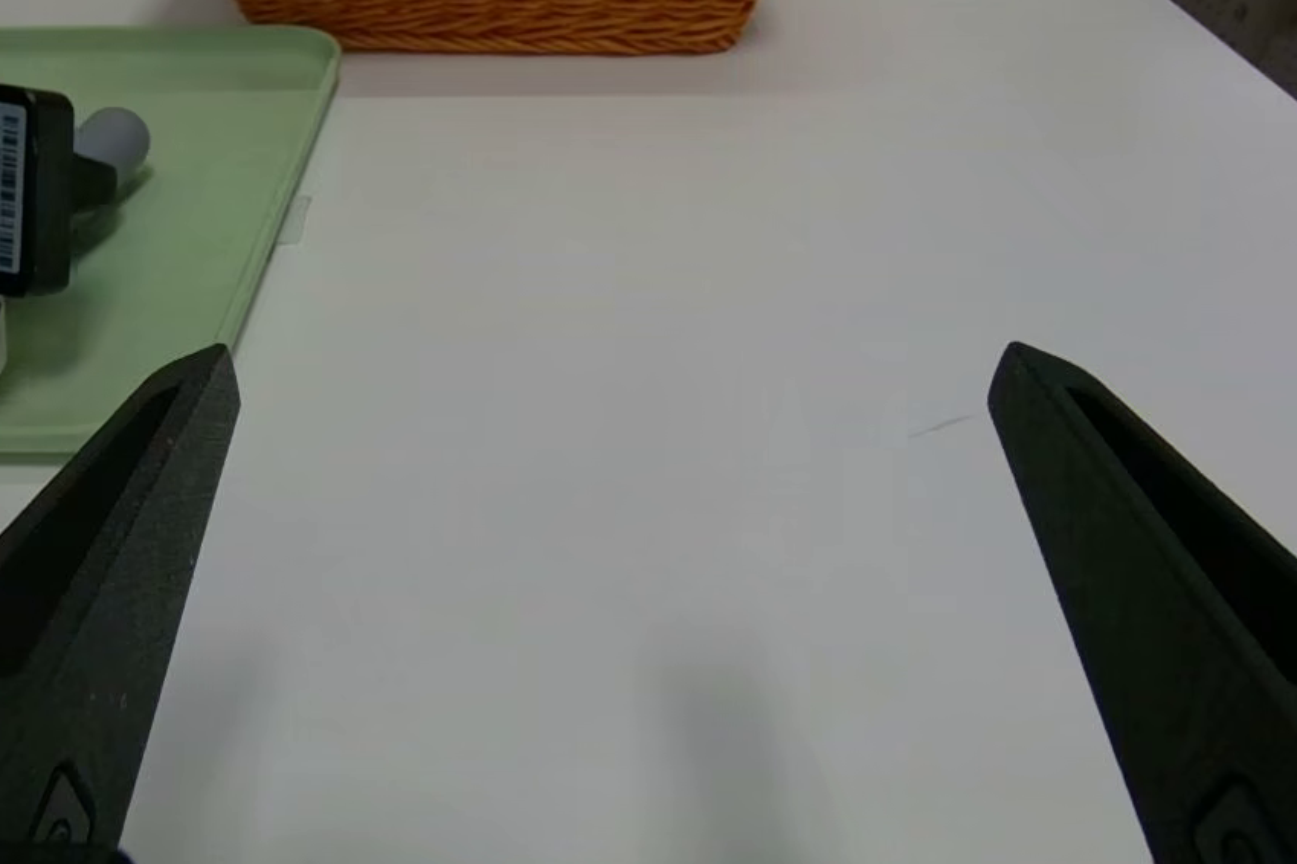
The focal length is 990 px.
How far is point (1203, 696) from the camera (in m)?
0.08
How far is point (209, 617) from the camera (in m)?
0.22
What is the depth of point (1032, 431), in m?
0.11
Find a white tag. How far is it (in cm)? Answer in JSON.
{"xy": [5, 112], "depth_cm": 23.8}
